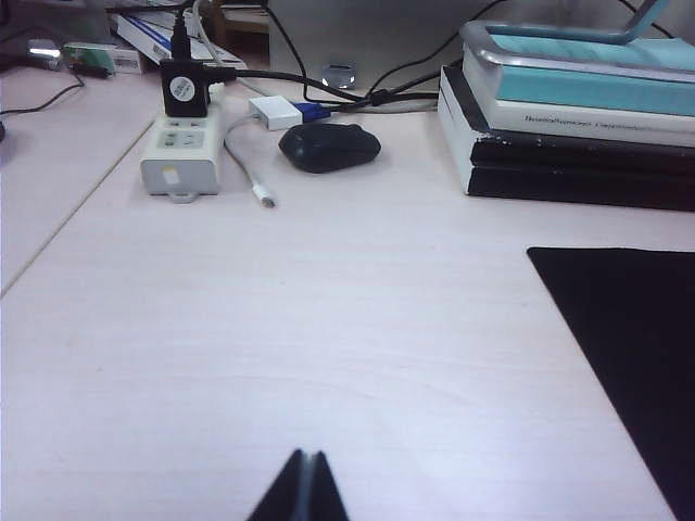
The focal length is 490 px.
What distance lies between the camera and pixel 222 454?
0.224m

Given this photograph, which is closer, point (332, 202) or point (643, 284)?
point (643, 284)

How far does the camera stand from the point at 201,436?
0.231 meters

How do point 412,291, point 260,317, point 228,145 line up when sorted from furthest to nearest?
point 228,145, point 412,291, point 260,317

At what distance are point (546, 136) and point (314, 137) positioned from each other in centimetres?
20.5

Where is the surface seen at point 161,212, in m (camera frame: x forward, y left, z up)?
(0.378, 0.150, 0.038)

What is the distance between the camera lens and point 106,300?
0.297 metres

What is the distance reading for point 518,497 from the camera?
219mm

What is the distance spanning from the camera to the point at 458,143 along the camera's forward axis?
0.475 metres

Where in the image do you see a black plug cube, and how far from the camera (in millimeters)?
[186, 91], 428 millimeters

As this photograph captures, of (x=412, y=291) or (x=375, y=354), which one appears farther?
(x=412, y=291)

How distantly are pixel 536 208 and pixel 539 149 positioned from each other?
0.051m

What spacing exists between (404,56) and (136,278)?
460 millimetres

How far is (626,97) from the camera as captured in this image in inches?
17.03

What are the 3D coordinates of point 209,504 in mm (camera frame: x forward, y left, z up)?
(206, 61, -101)

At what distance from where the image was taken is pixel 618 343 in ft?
0.988

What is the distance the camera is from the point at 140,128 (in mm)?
497

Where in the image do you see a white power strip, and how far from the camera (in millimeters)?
(182, 152), 384 millimeters

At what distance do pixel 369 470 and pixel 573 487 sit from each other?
0.305 feet

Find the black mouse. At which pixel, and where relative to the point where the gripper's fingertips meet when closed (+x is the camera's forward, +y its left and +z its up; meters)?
[328, 147], offset (0.345, 0.016, 0.140)
